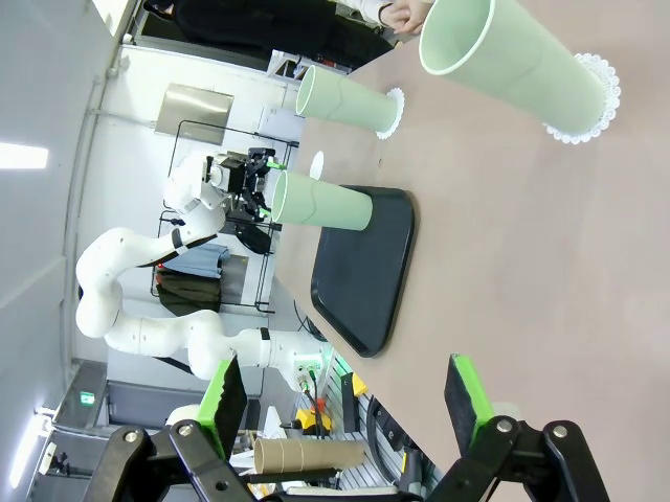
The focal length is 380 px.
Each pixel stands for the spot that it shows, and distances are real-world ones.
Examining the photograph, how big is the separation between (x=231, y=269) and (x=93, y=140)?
2266 millimetres

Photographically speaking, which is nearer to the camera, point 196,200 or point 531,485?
point 531,485

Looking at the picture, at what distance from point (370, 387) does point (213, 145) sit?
13.187 ft

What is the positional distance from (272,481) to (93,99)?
164.25 inches

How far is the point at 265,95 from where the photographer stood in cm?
410.7

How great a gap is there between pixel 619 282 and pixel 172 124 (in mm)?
4396

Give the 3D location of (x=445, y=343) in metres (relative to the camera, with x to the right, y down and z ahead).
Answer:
(0.128, 0.097, 0.426)

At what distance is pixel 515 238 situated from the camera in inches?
13.74

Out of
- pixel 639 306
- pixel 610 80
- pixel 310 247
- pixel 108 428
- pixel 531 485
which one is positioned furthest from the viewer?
pixel 108 428

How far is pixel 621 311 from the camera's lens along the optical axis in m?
0.233

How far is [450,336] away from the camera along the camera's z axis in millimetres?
421

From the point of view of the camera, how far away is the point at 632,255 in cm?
22.9

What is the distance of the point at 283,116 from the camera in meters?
4.141

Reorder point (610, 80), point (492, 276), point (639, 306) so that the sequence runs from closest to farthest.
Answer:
point (639, 306) < point (610, 80) < point (492, 276)

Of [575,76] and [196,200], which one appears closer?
[575,76]

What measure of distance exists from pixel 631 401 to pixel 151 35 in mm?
4865

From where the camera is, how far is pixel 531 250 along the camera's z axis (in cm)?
32.9

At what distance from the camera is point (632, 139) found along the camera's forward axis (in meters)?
0.230

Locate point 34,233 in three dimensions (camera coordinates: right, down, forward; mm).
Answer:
(-2664, -239, 2569)

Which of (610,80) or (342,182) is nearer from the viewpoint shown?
(610,80)

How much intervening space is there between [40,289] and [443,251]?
12.086 ft

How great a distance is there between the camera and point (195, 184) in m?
0.763

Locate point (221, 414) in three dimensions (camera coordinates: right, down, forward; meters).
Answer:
(-0.035, 0.047, 0.106)
